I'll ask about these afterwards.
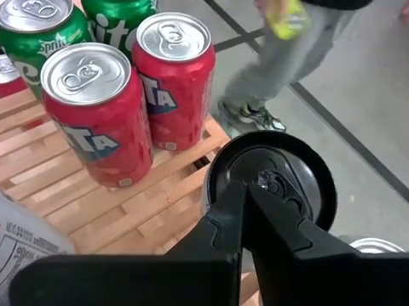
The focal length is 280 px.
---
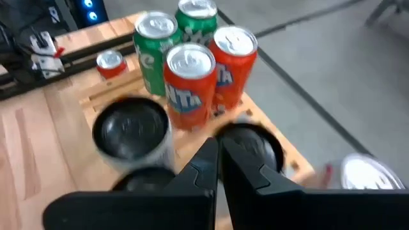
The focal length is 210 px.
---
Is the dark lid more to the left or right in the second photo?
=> left
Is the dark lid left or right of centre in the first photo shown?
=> right
